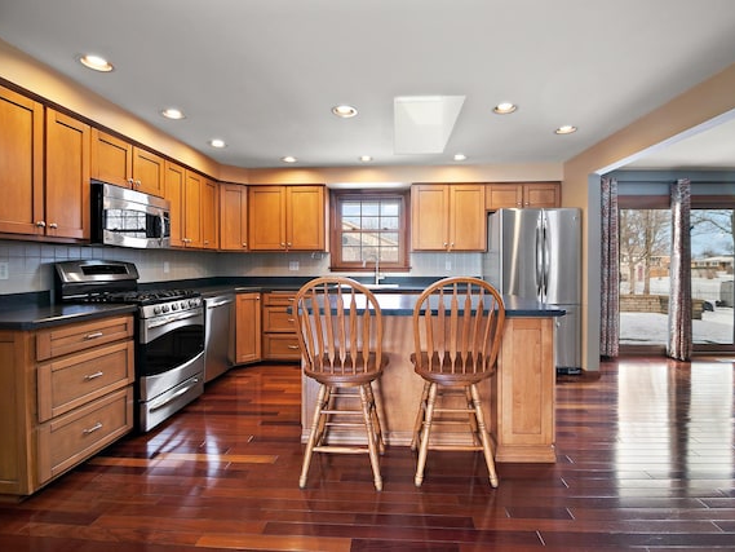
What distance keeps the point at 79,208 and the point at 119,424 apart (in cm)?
144

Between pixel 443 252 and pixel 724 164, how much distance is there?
3.49m

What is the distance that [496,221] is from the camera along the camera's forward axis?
13.7 feet

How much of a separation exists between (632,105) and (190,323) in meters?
3.89

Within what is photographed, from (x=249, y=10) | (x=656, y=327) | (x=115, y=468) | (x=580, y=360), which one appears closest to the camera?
(x=249, y=10)

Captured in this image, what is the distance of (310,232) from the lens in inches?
184

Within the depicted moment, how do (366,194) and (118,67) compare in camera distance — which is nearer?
(118,67)

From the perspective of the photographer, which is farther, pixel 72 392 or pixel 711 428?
pixel 711 428

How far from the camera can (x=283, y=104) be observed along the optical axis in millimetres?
2892

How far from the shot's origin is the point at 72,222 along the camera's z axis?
8.39 ft

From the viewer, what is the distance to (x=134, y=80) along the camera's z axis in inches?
101

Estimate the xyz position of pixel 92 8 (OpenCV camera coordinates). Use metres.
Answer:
(-1.30, -1.26, 1.84)

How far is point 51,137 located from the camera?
2380 millimetres

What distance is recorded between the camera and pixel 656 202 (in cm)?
460

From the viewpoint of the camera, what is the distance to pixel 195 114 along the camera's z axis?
3112 mm

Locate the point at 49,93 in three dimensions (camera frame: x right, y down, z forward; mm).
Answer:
(-1932, -1111, 2384)

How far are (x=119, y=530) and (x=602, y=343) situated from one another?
4.91 meters

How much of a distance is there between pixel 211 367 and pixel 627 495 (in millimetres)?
3343

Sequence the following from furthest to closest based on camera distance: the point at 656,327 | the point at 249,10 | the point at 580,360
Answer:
the point at 656,327 > the point at 580,360 > the point at 249,10

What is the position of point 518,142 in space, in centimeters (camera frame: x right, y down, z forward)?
(150, -131, 368)

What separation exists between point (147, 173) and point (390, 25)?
2.50 meters

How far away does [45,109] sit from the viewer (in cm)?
236

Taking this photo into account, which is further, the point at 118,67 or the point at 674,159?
the point at 674,159
